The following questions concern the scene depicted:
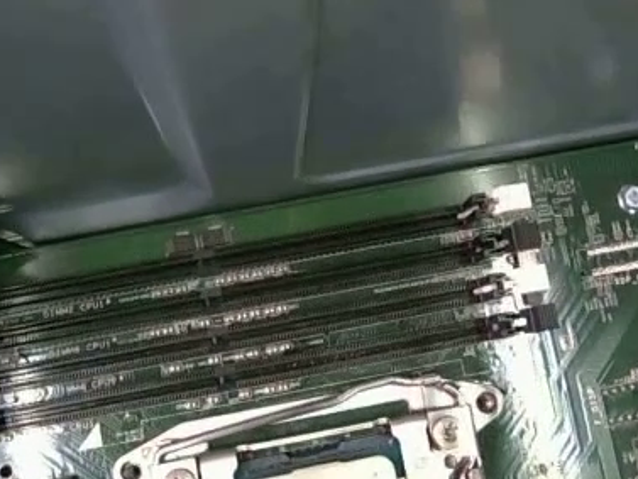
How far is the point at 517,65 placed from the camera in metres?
0.129

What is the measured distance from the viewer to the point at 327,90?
0.401 feet

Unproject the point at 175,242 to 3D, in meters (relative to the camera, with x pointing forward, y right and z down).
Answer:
(0.177, -0.038, 0.001)

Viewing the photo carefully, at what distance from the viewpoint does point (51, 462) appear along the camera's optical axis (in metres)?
0.165

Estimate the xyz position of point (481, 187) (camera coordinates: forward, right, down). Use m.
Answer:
(0.185, 0.044, -0.014)

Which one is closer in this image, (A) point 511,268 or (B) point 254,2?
(B) point 254,2

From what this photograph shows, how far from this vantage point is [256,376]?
0.563 ft

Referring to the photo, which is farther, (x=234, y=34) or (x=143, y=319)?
(x=143, y=319)

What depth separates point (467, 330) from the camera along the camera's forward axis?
17.7 cm

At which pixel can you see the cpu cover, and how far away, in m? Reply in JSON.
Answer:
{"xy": [313, 417], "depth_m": 0.170}

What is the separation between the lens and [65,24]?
0.285ft

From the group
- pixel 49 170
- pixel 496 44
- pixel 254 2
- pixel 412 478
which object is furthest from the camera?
pixel 412 478

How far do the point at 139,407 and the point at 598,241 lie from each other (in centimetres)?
13.1

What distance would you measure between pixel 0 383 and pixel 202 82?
10.4 centimetres

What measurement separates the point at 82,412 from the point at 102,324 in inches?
0.92

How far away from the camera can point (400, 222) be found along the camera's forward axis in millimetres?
181

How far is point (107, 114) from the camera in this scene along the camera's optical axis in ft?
0.382

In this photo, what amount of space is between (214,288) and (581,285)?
0.099 meters
